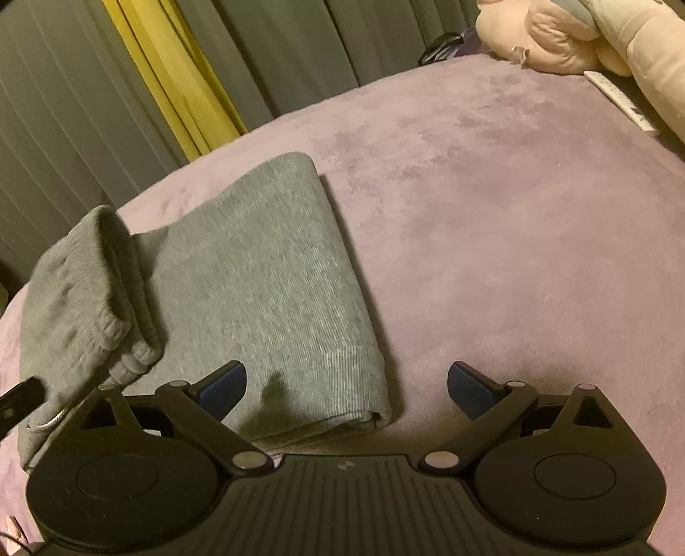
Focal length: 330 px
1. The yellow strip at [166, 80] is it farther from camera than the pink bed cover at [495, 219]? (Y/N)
Y.
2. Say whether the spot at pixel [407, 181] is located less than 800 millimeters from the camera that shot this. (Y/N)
Y.
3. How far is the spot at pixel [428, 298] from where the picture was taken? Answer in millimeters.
Roughly 232 millimeters.
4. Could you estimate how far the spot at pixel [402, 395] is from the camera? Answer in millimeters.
Roughly 198 millimeters.
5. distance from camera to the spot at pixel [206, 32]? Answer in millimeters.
Roughly 852 millimeters.
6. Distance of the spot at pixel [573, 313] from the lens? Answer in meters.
Roughly 0.189 meters.
